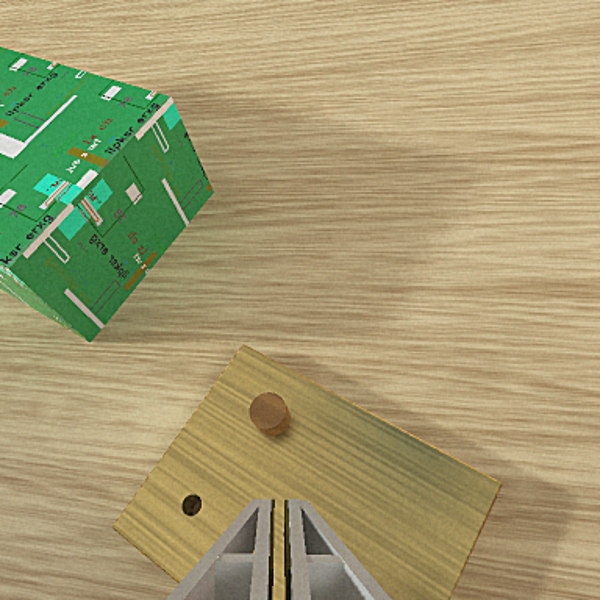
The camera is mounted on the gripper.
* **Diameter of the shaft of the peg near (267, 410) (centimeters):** 1
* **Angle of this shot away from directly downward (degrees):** 33
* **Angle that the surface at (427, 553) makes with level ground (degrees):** 0
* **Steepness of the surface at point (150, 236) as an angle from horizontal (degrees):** 90
